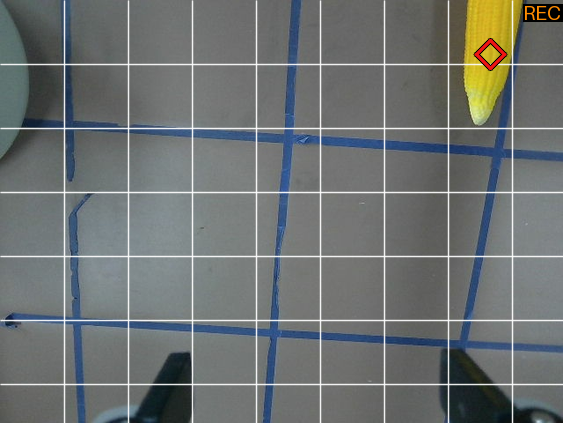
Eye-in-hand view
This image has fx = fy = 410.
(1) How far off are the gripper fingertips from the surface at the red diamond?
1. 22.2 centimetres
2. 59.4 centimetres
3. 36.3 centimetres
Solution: 3
